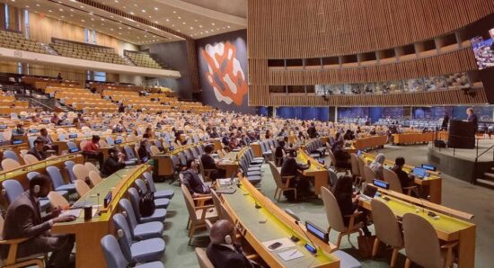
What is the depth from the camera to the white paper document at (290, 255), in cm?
295.5
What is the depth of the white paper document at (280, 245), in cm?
322.1
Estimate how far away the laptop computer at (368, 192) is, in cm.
491.8
